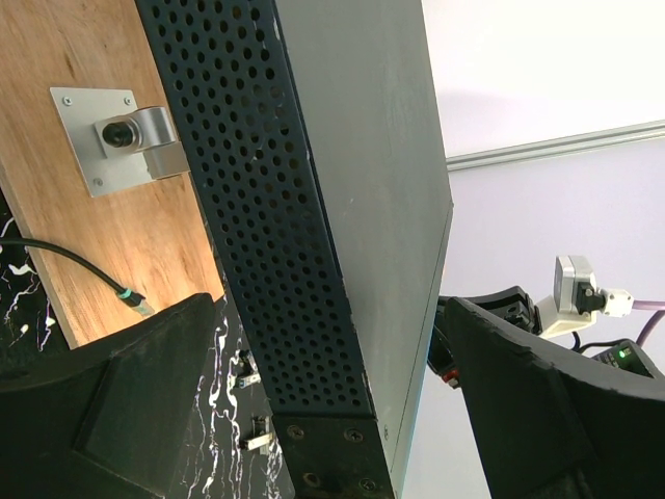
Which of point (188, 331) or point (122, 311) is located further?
point (122, 311)

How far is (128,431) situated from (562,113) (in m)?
1.053

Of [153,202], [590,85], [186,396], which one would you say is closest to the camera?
[186,396]

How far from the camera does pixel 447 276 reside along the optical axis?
97.6 cm

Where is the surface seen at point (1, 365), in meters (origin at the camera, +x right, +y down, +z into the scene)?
(-0.255, 0.086, 0.308)

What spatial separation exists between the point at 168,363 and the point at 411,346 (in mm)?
133

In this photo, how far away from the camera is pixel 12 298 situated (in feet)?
1.051

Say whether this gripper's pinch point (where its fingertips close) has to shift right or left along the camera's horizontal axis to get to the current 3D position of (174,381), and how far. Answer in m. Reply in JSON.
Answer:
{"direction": "left", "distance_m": 0.043}

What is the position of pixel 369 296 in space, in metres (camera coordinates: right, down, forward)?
(0.013, 0.016, 0.150)

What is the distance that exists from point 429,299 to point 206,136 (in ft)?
0.662

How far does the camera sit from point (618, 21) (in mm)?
784

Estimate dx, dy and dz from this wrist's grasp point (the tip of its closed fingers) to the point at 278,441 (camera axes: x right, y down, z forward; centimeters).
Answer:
(-2.0, 5.6, 1.1)

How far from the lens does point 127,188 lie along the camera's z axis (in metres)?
0.424

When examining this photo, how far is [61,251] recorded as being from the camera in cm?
34.3

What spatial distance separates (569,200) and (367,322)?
96.2 cm

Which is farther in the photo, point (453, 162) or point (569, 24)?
point (453, 162)

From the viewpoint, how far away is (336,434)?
0.491 ft

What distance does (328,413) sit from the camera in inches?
5.84

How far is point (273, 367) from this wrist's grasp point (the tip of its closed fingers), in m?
0.031

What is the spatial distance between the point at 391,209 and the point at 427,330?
97 mm

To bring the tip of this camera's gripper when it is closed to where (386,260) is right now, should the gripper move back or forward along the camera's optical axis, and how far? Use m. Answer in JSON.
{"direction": "forward", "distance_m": 0.029}

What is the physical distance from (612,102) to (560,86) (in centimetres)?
11.9

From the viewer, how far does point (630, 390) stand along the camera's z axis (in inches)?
2.58

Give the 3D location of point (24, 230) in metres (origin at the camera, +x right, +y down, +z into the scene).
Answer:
(-0.253, -0.019, 0.326)

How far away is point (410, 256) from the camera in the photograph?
0.766 feet

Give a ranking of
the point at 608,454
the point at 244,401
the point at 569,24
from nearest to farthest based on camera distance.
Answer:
the point at 608,454
the point at 244,401
the point at 569,24

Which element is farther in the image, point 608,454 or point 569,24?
point 569,24
